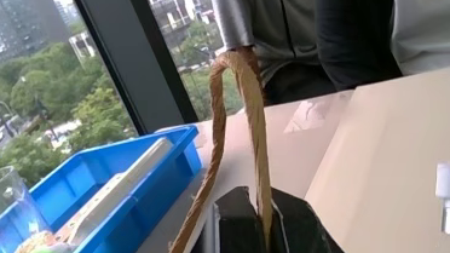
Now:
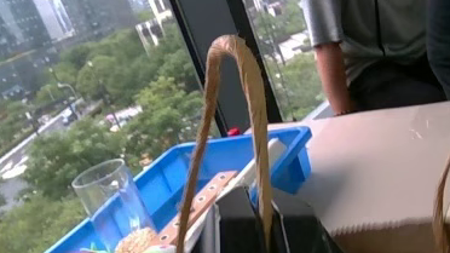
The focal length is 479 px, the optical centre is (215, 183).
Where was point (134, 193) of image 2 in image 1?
[31, 198]
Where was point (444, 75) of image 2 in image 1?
[333, 72]
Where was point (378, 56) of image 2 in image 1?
[290, 57]
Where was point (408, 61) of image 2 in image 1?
[317, 60]
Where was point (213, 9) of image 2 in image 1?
[124, 19]
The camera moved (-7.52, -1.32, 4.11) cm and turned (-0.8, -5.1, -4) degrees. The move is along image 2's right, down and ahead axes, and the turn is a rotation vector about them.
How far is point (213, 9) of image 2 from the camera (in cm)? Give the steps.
In image 1: (124, 19)
Lens distortion: small
Without the rotation = (124, 19) rotated by (0.8, 5.1, 4) degrees = (179, 9)
Disparity in x = 179 - 213 = -34 px
Pixels from centre = 179 - 215 = -36 px
Depth = (focal length × move right - pixels from centre × move ahead) / disparity = (479 × (-7.52) - (-36) × 4.11) / (-34) = (-3602.08 - (-147.96)) / (-34) = -3454.12 / (-34) = 101.6 cm
